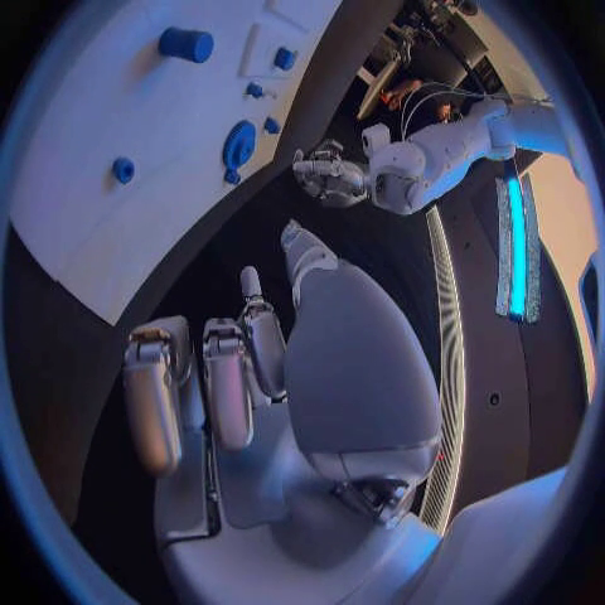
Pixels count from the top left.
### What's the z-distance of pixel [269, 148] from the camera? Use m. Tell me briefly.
In camera coordinates, pixel [269, 148] has a depth of 0.288 m.

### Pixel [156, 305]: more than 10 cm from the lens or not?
yes

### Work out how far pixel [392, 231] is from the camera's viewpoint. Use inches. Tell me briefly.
Looking through the camera, pixel [392, 231] is about 52.1 in away.

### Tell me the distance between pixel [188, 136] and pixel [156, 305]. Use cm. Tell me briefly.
Taking depth into account, pixel [188, 136] and pixel [156, 305] are 22.1 cm apart.

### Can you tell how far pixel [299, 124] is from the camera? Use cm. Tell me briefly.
Pixel [299, 124] sits 33.2 cm from the camera.

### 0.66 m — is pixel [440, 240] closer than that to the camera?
no

